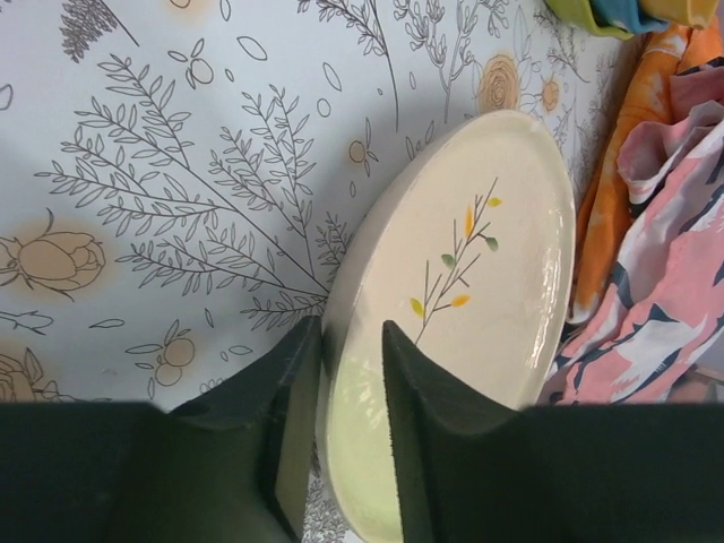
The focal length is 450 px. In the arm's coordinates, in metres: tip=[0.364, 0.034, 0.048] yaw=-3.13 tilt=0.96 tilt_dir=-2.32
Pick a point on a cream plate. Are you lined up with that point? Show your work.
Cream plate: pixel (475, 260)
Spot straight below the gripper: (339, 325)
Error right in the picture: about 0.101 m
Error up in the picture: about 0.007 m
Picture right, in the arm's axes = (cos(yaw), sin(yaw)) = (cos(-3.13), sin(-3.13)) = (-1.000, -0.012)
Picture up, in the arm's axes = (-sin(yaw), cos(yaw)) = (0.012, -1.000)
Move = error right * picture right + error up * picture up = 0.101 * (-1.000, -0.012) + 0.007 * (0.012, -1.000) = (-0.101, -0.008) m
Target = tip + move = (0.364, 0.034) + (-0.101, -0.008) = (0.263, 0.026) m
Length of the move = sqrt((-0.101)^2 + (-0.008)^2) = 0.101 m
Lined up (within 0.02 m)? 0.101 >= 0.02, so no
